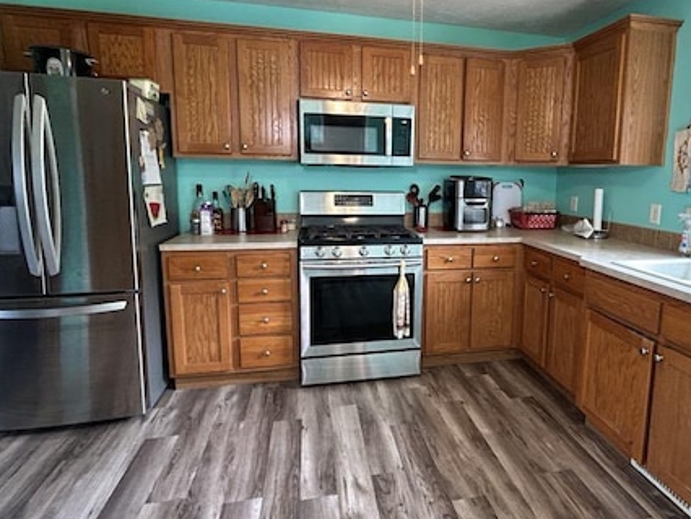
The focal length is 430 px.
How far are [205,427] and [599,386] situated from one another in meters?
2.09

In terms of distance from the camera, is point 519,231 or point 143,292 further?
point 519,231

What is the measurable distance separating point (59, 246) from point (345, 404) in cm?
171

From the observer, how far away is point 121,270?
248 centimetres

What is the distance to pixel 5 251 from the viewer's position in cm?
238

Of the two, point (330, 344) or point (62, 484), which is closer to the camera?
point (62, 484)

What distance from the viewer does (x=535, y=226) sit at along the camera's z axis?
10.5ft

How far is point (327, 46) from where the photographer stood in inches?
113

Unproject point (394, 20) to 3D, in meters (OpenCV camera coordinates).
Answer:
(0.39, -1.83, 3.12)

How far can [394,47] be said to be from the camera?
2914mm

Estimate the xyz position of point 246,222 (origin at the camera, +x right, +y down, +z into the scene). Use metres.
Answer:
(-0.67, -0.28, 3.20)

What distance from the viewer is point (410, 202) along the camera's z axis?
3353mm

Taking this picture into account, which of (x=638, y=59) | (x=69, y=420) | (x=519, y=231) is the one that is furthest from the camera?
(x=519, y=231)

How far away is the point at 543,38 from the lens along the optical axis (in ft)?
10.6

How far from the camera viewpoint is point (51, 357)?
8.26 ft

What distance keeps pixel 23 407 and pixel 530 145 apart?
3459mm

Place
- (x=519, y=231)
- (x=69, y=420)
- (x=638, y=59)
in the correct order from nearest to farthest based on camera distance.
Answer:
(x=638, y=59) → (x=69, y=420) → (x=519, y=231)

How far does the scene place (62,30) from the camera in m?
2.78

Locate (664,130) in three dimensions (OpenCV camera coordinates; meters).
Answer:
(1.93, -0.78, 2.26)

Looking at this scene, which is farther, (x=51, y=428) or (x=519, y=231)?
(x=519, y=231)

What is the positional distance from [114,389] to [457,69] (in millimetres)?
2950

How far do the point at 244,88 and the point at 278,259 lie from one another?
1.16m

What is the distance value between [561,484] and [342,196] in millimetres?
2273
